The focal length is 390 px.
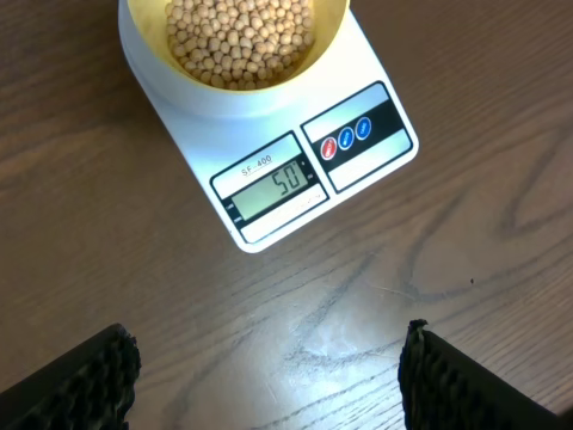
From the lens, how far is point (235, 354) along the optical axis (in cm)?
28.7

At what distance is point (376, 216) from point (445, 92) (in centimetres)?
11.1

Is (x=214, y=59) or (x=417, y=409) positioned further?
(x=214, y=59)

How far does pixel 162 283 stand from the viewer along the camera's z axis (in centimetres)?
28.0

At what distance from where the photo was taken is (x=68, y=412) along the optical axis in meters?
0.069

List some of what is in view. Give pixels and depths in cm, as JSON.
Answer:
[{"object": "pale-yellow bowl", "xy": [333, 28], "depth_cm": 21.5}, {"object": "white scale", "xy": [196, 129], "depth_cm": 25.7}]

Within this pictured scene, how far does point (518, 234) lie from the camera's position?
311 mm

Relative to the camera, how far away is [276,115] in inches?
10.43

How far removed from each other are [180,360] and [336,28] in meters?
0.244

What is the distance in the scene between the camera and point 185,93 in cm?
21.8

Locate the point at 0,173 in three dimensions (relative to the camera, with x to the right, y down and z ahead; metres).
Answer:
(-0.204, -0.029, 0.266)

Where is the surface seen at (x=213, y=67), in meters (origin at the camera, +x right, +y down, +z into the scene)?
(-0.044, -0.088, 0.231)

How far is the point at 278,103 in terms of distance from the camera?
0.827 ft

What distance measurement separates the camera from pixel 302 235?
0.291 m

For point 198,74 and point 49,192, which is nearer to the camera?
point 198,74

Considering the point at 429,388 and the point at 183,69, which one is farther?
the point at 183,69

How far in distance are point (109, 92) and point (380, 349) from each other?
278 mm

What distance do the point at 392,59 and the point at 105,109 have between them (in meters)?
0.216
